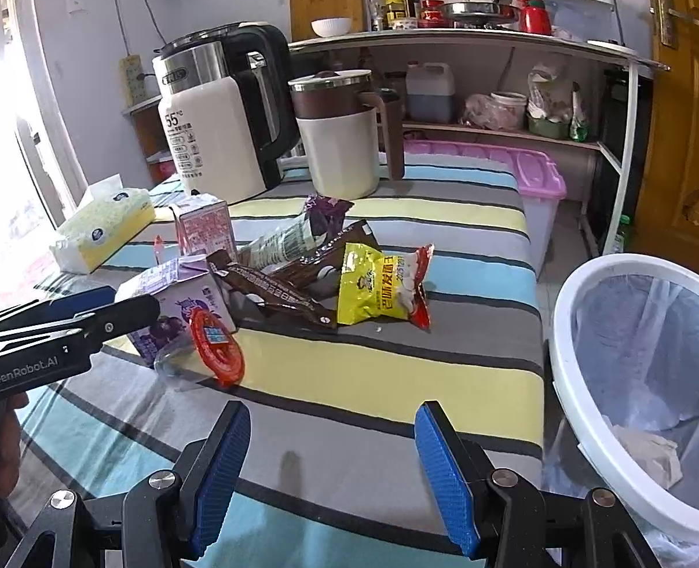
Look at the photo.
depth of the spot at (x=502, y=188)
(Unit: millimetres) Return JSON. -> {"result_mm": 372}
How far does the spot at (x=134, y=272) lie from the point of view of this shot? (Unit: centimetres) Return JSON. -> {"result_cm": 33.2}
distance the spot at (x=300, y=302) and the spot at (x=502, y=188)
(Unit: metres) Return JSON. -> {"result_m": 0.282}
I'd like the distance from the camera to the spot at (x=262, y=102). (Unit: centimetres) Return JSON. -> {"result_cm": 39.6}
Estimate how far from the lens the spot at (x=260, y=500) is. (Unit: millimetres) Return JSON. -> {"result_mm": 138}
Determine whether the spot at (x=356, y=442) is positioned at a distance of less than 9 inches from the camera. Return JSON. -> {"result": true}
